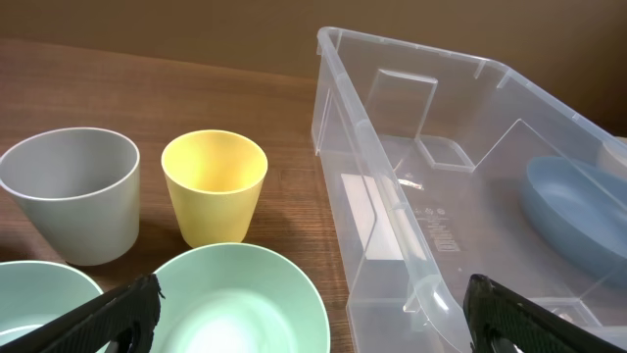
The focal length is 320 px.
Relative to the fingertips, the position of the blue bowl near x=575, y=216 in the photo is higher.
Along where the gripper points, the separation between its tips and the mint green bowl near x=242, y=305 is 10.3 cm.
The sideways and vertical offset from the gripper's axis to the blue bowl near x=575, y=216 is 27.7 cm right and 11.2 cm down.
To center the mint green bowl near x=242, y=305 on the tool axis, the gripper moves 5.4 cm left and 12.2 cm down.
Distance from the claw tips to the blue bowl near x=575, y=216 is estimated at 36.6 cm.
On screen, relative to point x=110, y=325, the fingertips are higher.
